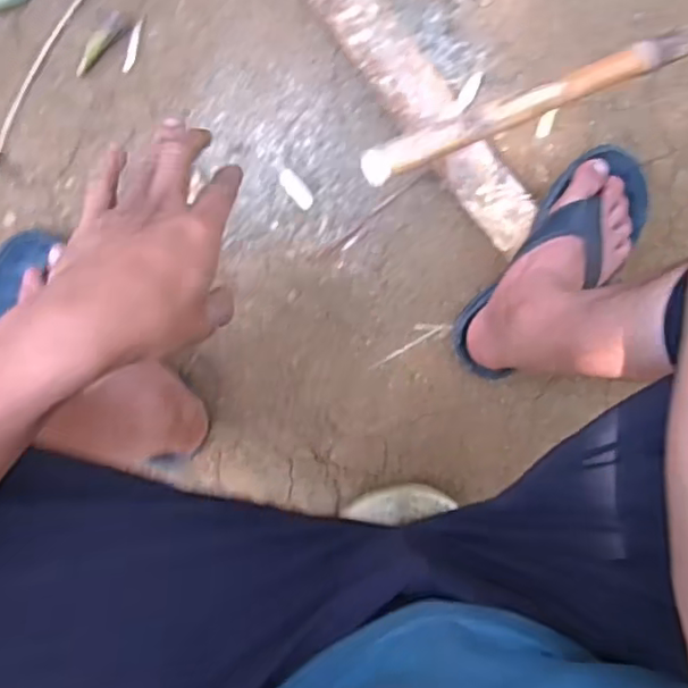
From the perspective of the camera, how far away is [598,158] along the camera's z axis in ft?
2.304

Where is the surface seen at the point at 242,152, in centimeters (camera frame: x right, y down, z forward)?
(-10.8, -21.3, 74.5)

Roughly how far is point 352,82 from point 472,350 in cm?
32.2

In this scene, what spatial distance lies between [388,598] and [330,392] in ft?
1.217

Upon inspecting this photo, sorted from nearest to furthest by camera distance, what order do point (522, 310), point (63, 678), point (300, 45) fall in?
point (63, 678)
point (522, 310)
point (300, 45)

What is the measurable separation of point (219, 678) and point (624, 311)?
0.368 meters

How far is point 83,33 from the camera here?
2.344 feet

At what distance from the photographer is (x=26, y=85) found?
721 mm

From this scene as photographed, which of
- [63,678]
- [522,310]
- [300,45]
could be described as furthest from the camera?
[300,45]

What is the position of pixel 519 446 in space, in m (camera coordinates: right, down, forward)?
(0.200, 0.107, 0.798)

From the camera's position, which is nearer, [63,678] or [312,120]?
[63,678]

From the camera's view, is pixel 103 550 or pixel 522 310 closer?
pixel 103 550

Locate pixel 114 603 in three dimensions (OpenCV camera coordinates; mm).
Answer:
(-121, 134, 413)

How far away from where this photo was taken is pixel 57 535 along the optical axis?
0.398 metres

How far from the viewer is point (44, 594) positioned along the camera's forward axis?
1.283 feet

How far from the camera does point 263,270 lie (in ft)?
2.498

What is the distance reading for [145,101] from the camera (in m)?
0.734

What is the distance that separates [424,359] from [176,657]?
43.9 cm

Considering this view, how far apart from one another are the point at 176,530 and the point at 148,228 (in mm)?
183

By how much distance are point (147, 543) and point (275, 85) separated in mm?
503

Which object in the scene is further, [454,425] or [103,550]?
[454,425]

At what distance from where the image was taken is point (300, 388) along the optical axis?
0.783 m

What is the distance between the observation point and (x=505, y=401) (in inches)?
31.17
